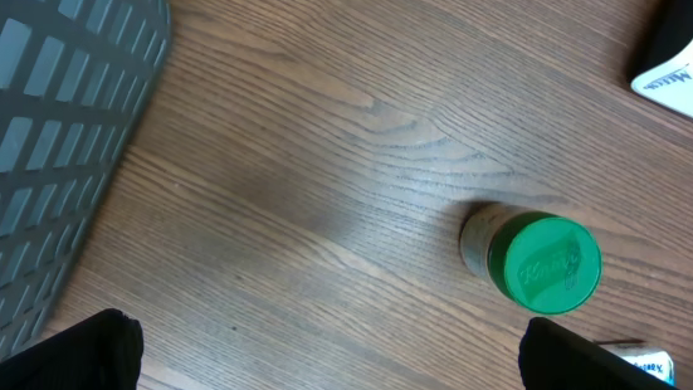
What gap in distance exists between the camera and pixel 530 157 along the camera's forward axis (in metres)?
0.350

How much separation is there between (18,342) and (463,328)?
0.342 meters

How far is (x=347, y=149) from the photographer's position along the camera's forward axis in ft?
1.113

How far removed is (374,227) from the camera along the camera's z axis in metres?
0.346

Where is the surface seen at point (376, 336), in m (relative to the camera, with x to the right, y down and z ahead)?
(0.026, 0.122, 0.354)

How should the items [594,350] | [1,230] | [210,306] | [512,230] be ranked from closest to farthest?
1. [594,350]
2. [1,230]
3. [512,230]
4. [210,306]

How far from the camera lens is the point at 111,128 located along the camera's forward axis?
25.8 cm

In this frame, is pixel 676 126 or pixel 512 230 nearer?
pixel 512 230

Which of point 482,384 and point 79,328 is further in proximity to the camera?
point 482,384

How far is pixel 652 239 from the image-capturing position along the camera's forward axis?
14.29 inches

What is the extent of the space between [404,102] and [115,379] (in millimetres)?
295

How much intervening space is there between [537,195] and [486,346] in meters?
0.138

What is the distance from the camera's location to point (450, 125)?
34.3cm

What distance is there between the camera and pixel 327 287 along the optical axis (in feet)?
1.142

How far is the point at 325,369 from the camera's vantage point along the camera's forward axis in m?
0.354

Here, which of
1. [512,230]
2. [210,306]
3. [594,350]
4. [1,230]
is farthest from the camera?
[210,306]

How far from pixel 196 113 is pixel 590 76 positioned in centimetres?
32.9

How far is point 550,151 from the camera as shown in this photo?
0.351 meters

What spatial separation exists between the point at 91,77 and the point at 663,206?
44.0cm

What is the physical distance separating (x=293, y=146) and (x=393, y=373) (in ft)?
0.700

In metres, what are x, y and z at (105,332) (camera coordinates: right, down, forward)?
(-0.051, 0.029, 0.083)

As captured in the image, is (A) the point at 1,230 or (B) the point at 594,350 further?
(A) the point at 1,230

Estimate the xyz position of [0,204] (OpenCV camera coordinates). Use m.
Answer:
(-0.159, 0.004, 0.178)
